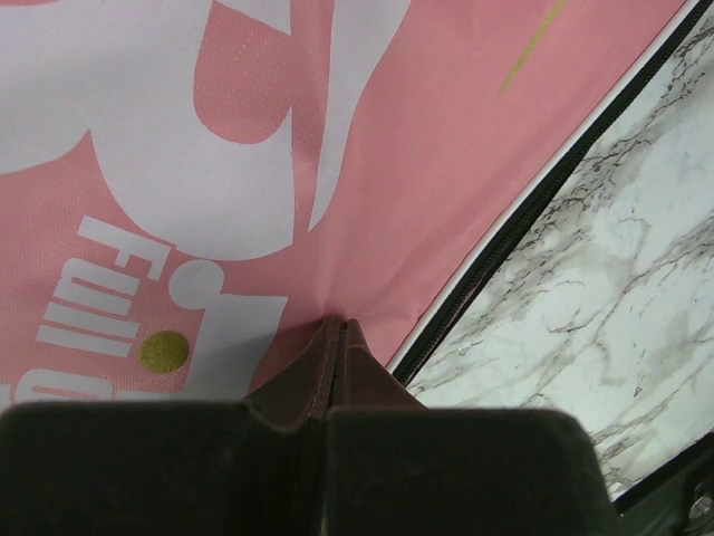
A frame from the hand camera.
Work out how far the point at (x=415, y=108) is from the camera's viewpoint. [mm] 132 mm
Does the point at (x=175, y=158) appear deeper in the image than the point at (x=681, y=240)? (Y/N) N
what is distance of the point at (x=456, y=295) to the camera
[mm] 170 mm
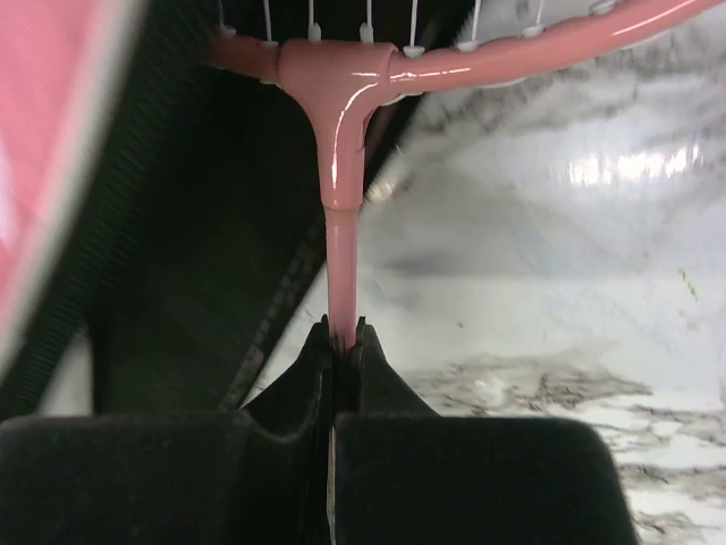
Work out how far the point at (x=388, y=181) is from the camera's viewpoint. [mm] 150 mm
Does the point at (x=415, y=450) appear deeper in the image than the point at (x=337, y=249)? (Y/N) N
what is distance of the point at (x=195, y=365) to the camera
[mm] 206 mm
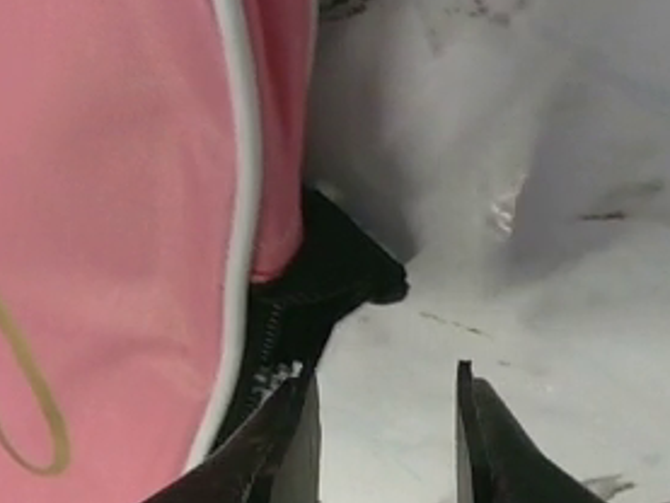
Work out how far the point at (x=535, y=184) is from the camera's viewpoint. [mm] 140 mm
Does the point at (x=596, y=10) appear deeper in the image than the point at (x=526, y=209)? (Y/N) N
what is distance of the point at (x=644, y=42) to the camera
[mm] 119 mm
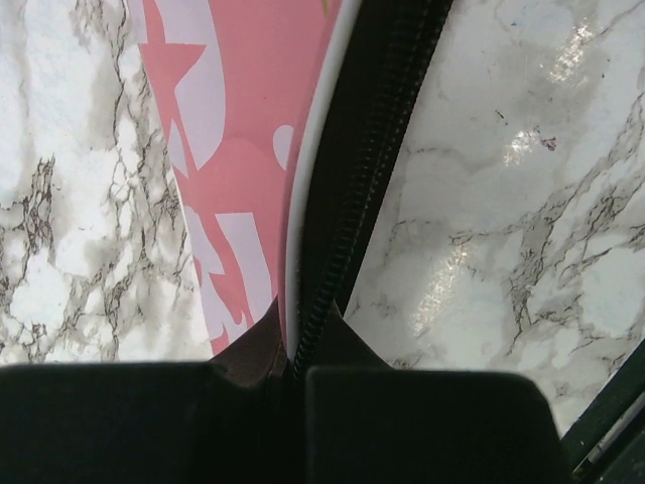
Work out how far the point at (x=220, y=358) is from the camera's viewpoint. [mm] 83 mm
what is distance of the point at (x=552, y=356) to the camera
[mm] 240 mm
